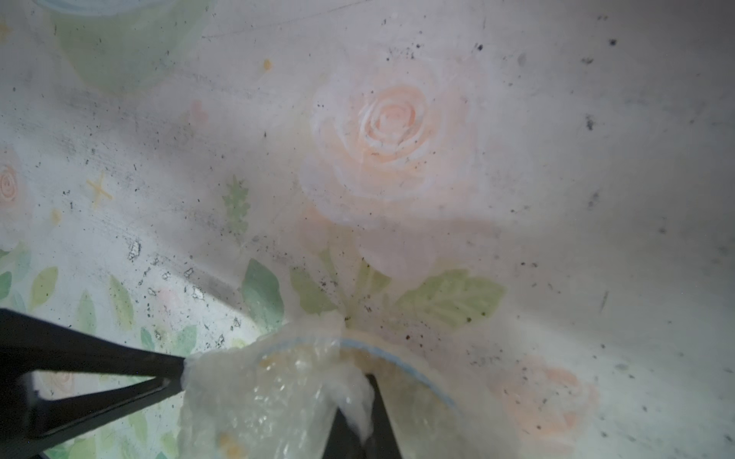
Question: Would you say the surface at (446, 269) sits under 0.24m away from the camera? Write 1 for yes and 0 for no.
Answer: 1

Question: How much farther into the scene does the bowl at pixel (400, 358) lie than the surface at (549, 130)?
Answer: 0.026m.

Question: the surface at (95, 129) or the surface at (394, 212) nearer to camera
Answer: The surface at (394, 212).

